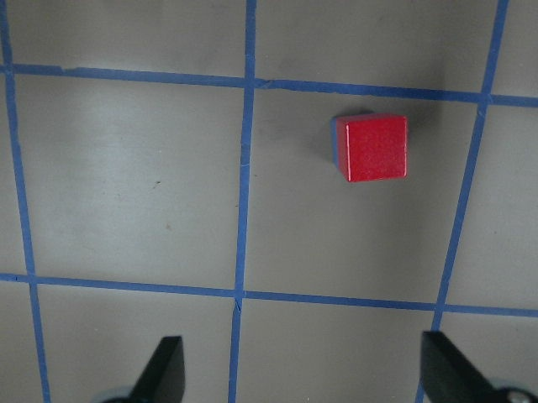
the red block L-R distance from jaws - right 7 cm
the red block ahead of fingertips along the approach axis - 19 cm
